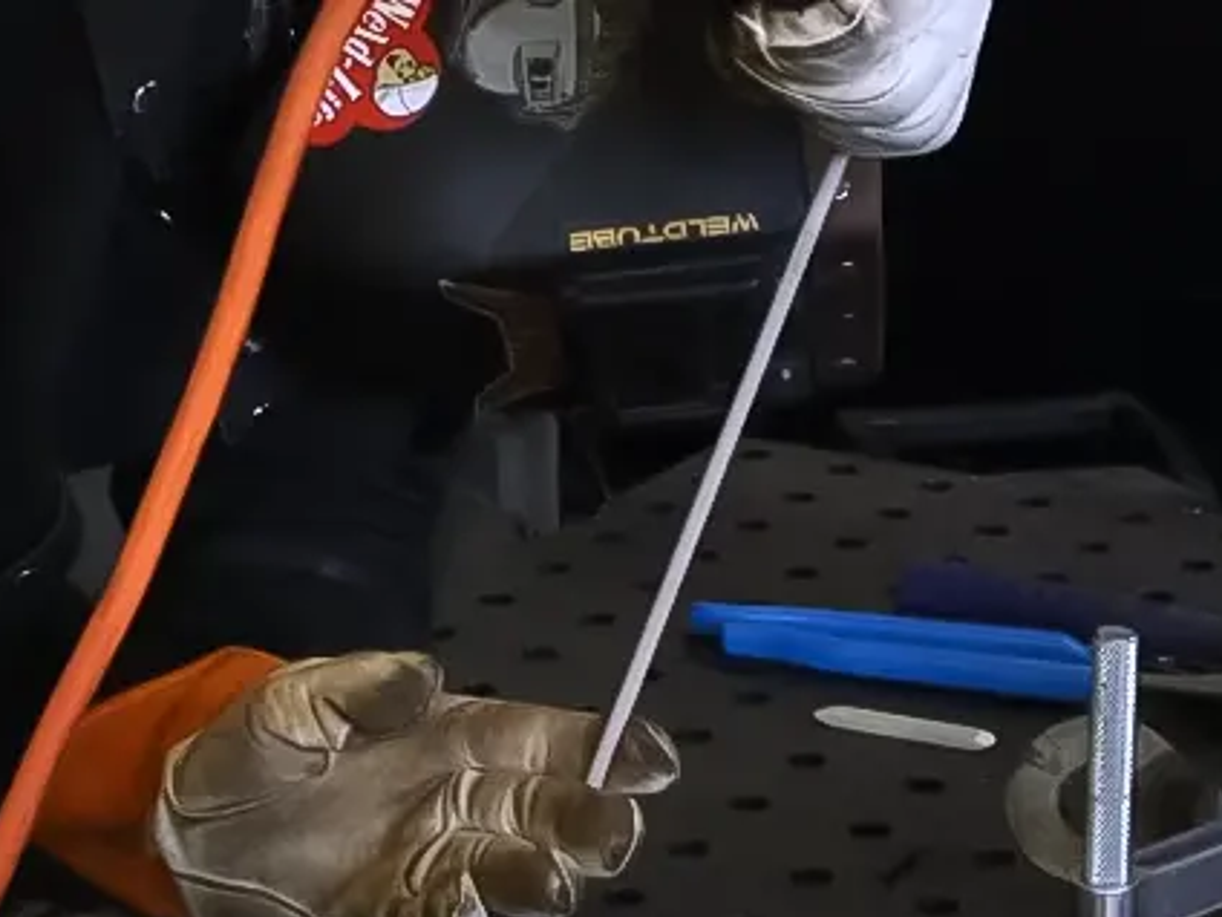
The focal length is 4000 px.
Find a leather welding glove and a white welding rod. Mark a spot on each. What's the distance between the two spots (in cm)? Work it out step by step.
Leather welding glove: at (350, 811), depth ≈ 131.0 cm
White welding rod: at (687, 543), depth ≈ 130.6 cm
Difference across the image ≈ 14.1 cm
Depth difference = 131.0 - 130.6 = 0.4 cm
Straight-line distance = sqrt(difference across the image^2 + depth difference^2) = sqrt(14.1^2 + 0.4^2) = 14.1 cm
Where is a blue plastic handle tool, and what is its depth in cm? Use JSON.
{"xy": [892, 630], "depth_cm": 159.9}
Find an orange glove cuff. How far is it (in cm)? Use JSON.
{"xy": [136, 780], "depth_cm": 135.6}
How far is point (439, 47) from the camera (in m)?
1.398
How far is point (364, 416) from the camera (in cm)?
150.1
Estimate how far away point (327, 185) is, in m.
1.408
